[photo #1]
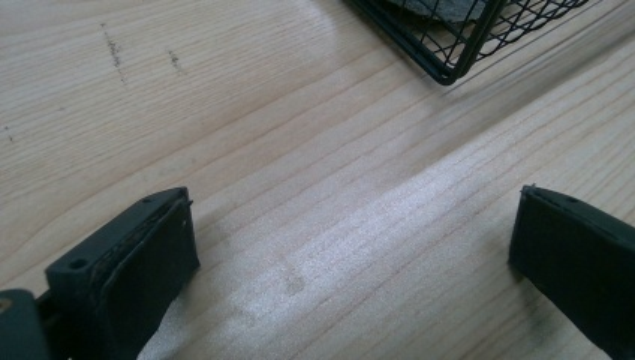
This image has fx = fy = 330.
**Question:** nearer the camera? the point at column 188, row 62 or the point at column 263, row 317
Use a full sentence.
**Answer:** Between the point at column 188, row 62 and the point at column 263, row 317, the one more in the foreground is the point at column 263, row 317.

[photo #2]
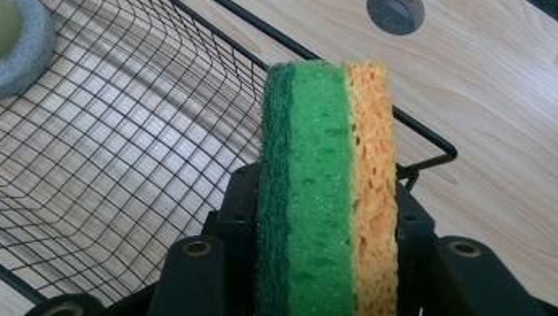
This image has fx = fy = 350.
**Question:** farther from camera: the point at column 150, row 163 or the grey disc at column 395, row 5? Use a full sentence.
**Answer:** Out of the point at column 150, row 163 and the grey disc at column 395, row 5, the one further from the camera is the grey disc at column 395, row 5.

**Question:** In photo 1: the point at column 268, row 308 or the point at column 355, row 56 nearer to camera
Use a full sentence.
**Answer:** Comparing how far the point at column 268, row 308 and the point at column 355, row 56 are from the camera, the nearer is the point at column 268, row 308.

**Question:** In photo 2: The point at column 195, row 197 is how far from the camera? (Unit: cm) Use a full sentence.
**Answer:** In camera coordinates, the point at column 195, row 197 has a depth of 23.2 cm.

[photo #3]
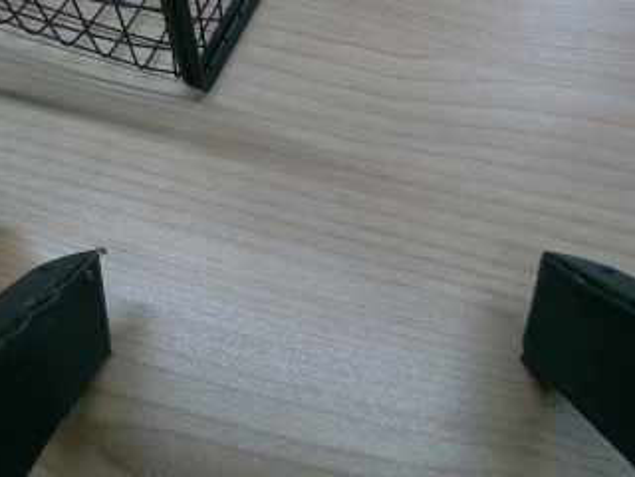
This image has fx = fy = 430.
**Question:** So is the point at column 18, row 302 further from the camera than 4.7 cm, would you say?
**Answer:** Yes

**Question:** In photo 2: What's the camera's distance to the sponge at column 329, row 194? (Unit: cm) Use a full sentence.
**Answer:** The depth at the sponge at column 329, row 194 is 6.6 cm.

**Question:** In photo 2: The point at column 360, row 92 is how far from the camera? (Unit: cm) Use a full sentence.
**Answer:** From the lens, the point at column 360, row 92 is about 7.2 cm away.

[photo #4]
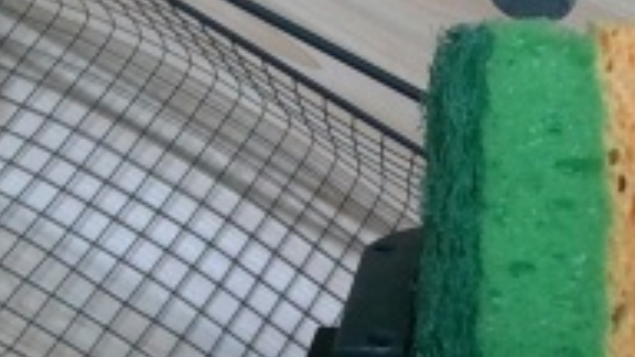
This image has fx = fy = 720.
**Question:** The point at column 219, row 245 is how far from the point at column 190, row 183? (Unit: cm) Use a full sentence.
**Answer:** The vector from the point at column 190, row 183 to the point at column 219, row 245 has a length of 3.2 cm.

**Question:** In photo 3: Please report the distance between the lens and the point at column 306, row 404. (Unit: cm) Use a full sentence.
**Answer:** The range from the camera to the point at column 306, row 404 is 9.1 cm.

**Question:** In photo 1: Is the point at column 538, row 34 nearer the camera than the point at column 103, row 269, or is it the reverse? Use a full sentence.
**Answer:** Between the point at column 538, row 34 and the point at column 103, row 269, the lens is nearest to the point at column 103, row 269.

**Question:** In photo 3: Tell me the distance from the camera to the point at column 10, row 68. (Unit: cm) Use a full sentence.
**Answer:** The point at column 10, row 68 has a depth from the camera of 12.7 cm.

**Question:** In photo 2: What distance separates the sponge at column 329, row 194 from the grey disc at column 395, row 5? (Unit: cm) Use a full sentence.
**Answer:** The Euclidean distance from the sponge at column 329, row 194 to the grey disc at column 395, row 5 measures 28.7 cm.

